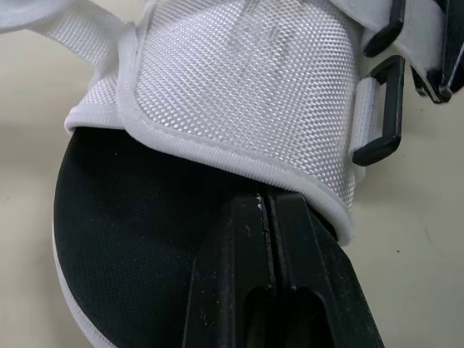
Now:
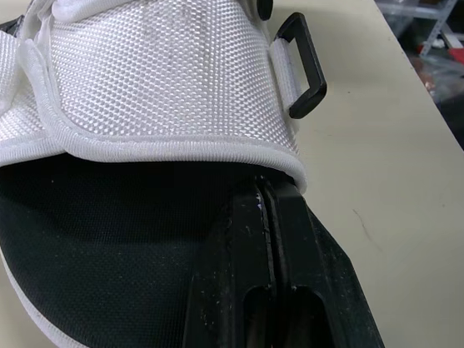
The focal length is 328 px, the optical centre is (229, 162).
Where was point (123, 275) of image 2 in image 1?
moved
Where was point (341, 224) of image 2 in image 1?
[396, 233]
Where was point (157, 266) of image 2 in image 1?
moved
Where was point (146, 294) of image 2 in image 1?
moved
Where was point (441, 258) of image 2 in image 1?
out of view
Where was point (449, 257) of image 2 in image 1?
out of view
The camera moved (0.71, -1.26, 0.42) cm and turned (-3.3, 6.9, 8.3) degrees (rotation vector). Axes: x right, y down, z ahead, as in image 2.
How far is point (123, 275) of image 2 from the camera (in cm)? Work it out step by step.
Same point in image 1: it moved, so can't triangulate
Estimated depth ≈ 8.7 cm
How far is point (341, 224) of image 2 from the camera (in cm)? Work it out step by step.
Same point in image 1: (396, 233)
Lens distortion: small
Corrected for the turn = (396, 233) rotated by (3.3, -6.9, -8.3) degrees = (354, 190)
Shift in y = 190 − 224 = -34 px
Pixels from centre = 190 − 162 = 28 px
Depth = (focal length × move down − pixels from centre × move ahead) / shift = (328 × (-1.26) − 28 × 0.42) / (-34) = (-413.28 − 11.76) / (-34) = -425.04 / (-34) = 12.5 cm
